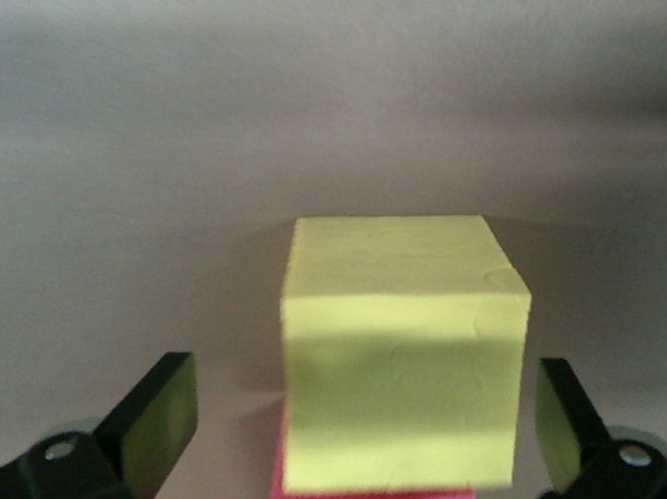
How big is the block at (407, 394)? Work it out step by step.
True size ≈ 7.7 cm
Opposite edges: (404, 219), (409, 489)
Size in pixels = sqrt((409 - 404)^2 + (489 - 219)^2) = 270 px
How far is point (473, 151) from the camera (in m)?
0.19
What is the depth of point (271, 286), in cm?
20.0
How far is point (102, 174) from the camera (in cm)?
18.5
